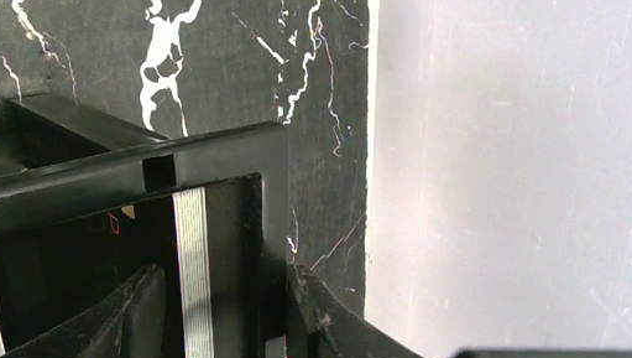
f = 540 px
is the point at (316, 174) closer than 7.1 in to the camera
No

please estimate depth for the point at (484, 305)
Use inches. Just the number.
12.0

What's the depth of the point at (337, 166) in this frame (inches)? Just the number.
10.3

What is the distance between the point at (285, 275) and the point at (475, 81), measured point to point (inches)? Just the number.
7.0

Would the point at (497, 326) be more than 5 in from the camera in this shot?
Yes

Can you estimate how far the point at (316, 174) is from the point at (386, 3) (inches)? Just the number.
4.3

